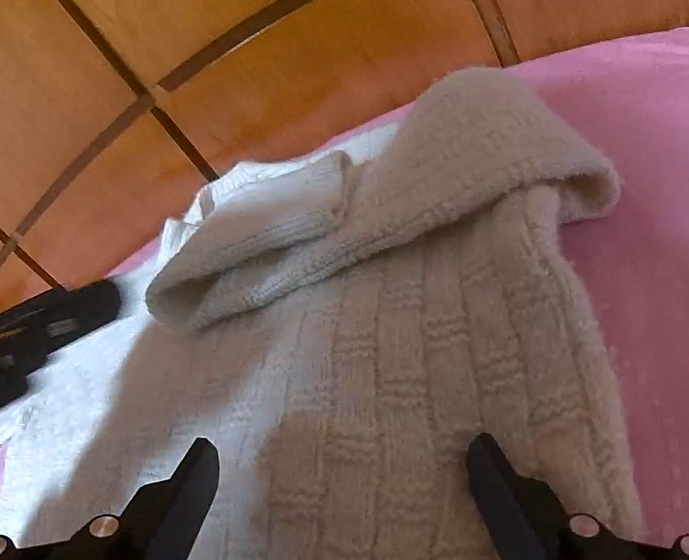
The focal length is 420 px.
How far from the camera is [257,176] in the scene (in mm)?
373

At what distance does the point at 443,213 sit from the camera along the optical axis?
0.552 feet

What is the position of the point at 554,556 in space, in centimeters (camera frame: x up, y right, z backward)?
(-5.3, 4.3, -6.1)

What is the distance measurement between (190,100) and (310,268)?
369mm

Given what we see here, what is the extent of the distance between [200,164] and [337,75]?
20.8cm

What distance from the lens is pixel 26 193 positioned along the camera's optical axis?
1.619 feet

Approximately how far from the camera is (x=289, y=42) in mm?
400

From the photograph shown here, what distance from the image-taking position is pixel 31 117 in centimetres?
41.7

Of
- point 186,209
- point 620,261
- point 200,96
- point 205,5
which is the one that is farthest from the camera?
point 186,209

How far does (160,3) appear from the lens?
0.350 m

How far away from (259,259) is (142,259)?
386mm

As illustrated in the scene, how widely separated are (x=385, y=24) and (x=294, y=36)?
0.098m

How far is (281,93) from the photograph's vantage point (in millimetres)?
443

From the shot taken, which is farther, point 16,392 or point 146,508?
point 16,392

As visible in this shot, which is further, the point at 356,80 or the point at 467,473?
the point at 356,80

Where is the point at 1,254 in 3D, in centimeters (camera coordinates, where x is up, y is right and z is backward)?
(7.1, -61.8, -55.8)

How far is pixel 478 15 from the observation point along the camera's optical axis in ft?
1.219

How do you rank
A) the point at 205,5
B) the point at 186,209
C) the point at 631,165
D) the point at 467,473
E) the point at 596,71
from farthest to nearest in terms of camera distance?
the point at 186,209 > the point at 205,5 > the point at 596,71 > the point at 631,165 > the point at 467,473

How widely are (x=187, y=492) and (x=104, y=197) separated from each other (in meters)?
0.559

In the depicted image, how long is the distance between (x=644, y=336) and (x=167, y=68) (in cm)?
50.4

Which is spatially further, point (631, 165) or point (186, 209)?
point (186, 209)

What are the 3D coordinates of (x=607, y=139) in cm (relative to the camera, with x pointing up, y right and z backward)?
(9.5, 16.6, -21.5)

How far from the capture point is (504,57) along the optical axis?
0.405 metres
